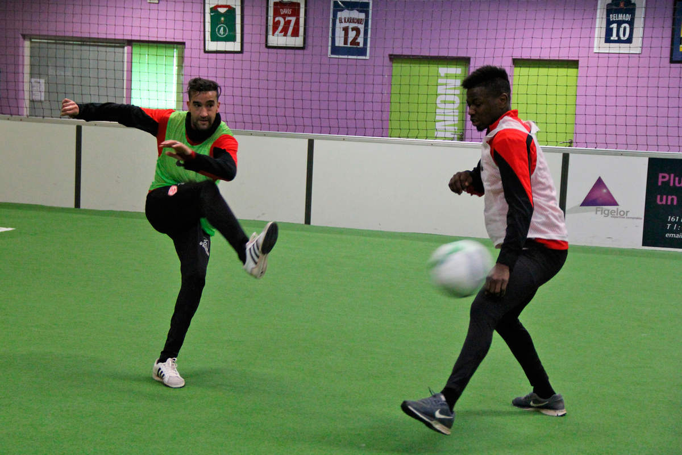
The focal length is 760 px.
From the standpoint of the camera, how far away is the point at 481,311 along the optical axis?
273 cm

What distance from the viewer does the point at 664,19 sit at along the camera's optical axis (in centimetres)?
1096

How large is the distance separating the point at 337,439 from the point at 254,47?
10.0m

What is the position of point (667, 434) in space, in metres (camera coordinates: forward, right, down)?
(2.91, 1.25, 0.79)

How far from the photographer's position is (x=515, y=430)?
2.94m

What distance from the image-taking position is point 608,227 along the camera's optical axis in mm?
8039

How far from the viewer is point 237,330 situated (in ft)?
14.1

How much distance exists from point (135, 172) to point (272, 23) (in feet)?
13.4

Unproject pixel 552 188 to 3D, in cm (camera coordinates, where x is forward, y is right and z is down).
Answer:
(283, 79, -15)

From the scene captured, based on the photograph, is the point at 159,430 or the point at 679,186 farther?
the point at 679,186

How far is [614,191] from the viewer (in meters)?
7.98

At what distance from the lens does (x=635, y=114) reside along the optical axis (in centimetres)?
1114

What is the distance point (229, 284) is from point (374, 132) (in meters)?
6.77

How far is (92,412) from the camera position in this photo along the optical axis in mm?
2928

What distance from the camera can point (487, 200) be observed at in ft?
9.26

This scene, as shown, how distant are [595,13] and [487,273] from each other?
31.5 ft

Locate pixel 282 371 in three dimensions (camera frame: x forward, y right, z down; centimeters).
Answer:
(360, -28, 68)

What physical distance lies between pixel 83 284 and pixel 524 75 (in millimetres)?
8324

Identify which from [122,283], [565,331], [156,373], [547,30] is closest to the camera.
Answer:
[156,373]

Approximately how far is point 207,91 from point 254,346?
1.41m

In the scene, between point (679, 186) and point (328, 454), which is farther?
point (679, 186)

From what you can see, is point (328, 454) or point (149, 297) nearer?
point (328, 454)

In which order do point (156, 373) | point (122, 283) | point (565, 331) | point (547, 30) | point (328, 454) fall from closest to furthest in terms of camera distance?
1. point (328, 454)
2. point (156, 373)
3. point (565, 331)
4. point (122, 283)
5. point (547, 30)
